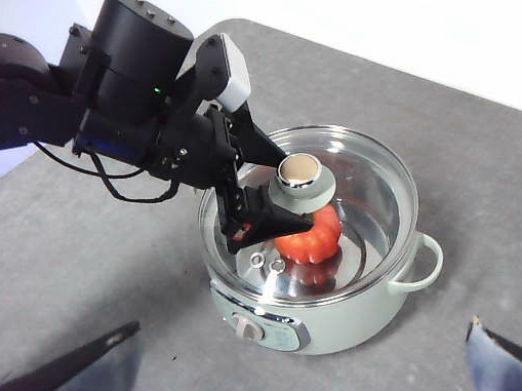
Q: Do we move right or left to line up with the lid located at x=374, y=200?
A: Right
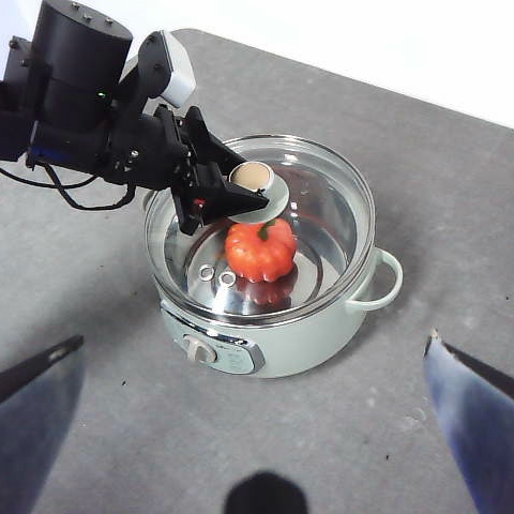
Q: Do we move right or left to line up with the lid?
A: Right
